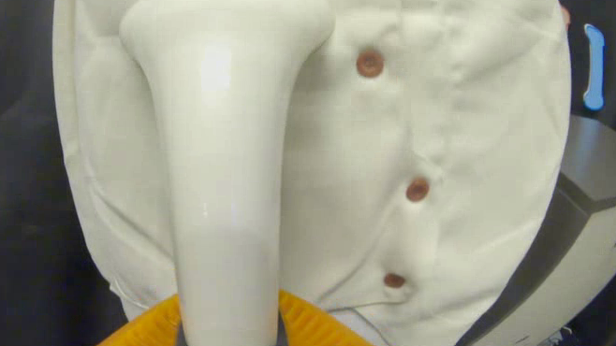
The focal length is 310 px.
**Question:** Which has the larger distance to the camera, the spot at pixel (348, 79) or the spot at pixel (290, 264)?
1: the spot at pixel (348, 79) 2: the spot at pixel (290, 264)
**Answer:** 2

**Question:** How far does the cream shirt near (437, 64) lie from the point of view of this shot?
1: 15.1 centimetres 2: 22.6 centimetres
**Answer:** 1

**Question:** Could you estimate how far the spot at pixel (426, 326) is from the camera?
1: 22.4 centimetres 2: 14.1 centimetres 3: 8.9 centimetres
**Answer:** 1

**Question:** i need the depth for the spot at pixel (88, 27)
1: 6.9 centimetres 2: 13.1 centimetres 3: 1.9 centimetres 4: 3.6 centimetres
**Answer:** 2

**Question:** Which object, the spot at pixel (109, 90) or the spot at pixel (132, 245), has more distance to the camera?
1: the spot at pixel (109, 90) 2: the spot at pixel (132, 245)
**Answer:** 2

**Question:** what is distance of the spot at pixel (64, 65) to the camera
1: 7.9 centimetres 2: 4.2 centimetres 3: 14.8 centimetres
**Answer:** 3

